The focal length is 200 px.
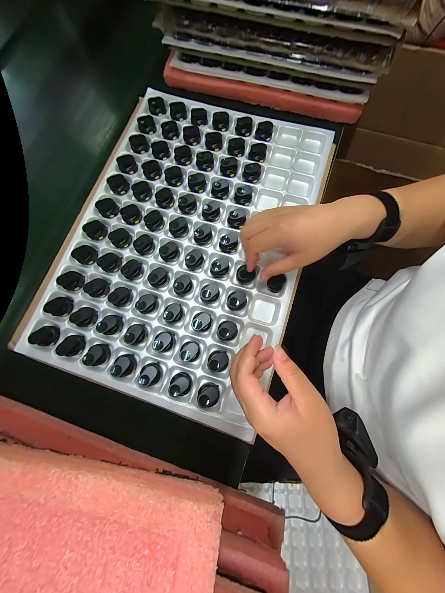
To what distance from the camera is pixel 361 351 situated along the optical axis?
27.9 cm

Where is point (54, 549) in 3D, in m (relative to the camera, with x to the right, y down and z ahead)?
(-0.099, 0.149, 0.119)

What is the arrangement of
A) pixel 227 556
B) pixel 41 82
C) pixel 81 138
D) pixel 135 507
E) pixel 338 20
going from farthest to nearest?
1. pixel 81 138
2. pixel 41 82
3. pixel 338 20
4. pixel 227 556
5. pixel 135 507

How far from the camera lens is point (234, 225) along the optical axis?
324 millimetres

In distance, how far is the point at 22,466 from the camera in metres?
0.117

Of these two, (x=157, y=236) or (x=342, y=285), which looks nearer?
(x=157, y=236)

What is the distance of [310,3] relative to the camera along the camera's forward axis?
25.5 centimetres

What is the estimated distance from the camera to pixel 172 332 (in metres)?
0.301

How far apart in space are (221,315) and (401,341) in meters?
0.208

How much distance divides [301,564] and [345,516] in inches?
25.07

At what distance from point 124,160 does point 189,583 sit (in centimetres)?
48.0

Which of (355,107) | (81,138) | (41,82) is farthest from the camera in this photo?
(81,138)

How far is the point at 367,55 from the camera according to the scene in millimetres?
287

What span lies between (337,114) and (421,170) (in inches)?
25.80

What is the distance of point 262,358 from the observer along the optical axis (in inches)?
9.09

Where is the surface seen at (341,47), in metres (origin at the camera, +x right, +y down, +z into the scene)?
(0.171, -0.357, 0.289)

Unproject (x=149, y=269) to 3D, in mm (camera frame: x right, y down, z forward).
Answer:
(-115, -43, 316)

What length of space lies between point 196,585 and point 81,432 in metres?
0.241

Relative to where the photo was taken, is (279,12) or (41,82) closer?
(279,12)

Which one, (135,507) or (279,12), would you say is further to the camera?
(279,12)

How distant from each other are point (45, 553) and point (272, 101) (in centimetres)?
60.7

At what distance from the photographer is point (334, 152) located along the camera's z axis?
36.8 cm

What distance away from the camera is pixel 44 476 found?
0.115 metres
